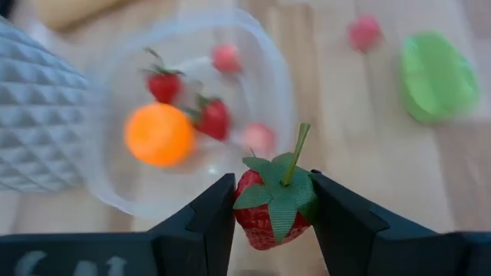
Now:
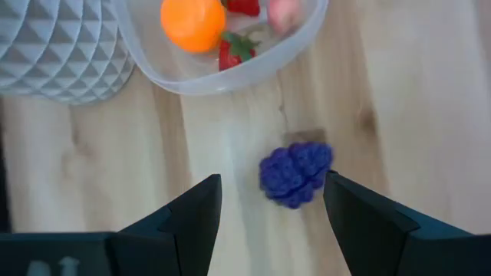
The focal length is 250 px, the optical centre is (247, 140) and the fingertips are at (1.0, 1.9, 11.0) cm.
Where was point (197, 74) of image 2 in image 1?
[158, 187]
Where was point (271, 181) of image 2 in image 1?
out of view
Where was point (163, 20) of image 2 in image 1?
[128, 140]
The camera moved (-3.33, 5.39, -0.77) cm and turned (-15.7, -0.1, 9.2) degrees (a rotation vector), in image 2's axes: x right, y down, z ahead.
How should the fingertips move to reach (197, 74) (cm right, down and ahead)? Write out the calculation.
In image 1: (158, 187)
Lens distortion: small
Without the rotation = (158, 187) rotated by (15.7, 0.1, -9.2) degrees = (163, 131)
Shift in y = 131 - 74 = 57 px
Pixels from centre = 131 - 140 = -9 px
Depth = (focal length × move down - pixels from centre × move ahead) / shift = (250 × 5.39 - (-9) × (-0.77)) / 57 = (1347.5 - 6.93) / 57 = 1340.57 / 57 = 23.5 cm
Right of the camera = (x - centre x) × depth / focal length = (197 - 247) × 23.5 / 250 = -4.7 cm
Down from the camera = (y - centre y) × depth / focal length = (74 - 140) × 23.5 / 250 = -6.2 cm
Offset = (right, down, depth) - fingertips = (-4.7, -6.2, 23.5) - (1.0, 1.9, 11.0) = (-5.7, -8.1, 12.5) cm
Between the fingers? no
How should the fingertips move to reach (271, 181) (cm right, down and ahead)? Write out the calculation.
In image 1: out of view, so can't triangulate
Depth by eye ≈ 18.8 cm
Right of the camera = (x - centre x) × depth / focal length = (271 - 247) × 18.8 / 250 = 1.8 cm
Down from the camera = (y - centre y) × depth / focal length = (181 - 140) × 18.8 / 250 = 3.1 cm
Offset = (right, down, depth) - fingertips = (1.8, 3.1, 18.8) - (1.0, 1.9, 11.0) = (0.8, 1.2, 7.8) cm
Between the fingers? no
